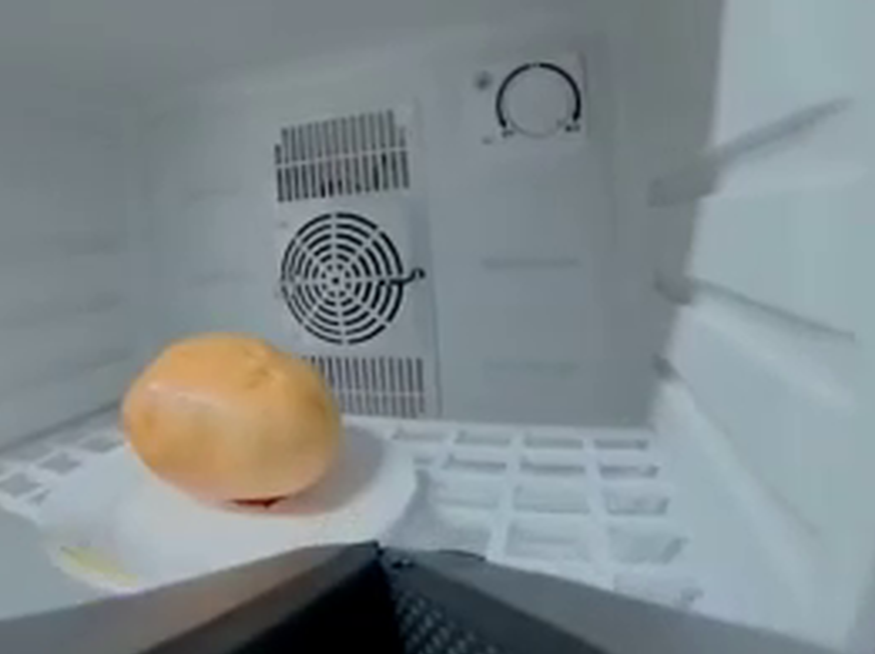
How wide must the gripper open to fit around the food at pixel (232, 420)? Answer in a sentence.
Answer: It's about 80 mm across.
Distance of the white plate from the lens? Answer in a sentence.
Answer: The depth is 183 mm.
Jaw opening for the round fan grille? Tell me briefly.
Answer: About 80 mm across.
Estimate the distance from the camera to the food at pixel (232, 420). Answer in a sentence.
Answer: It's roughly 169 mm from the lens.
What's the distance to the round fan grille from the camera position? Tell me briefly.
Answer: About 298 mm from the camera.
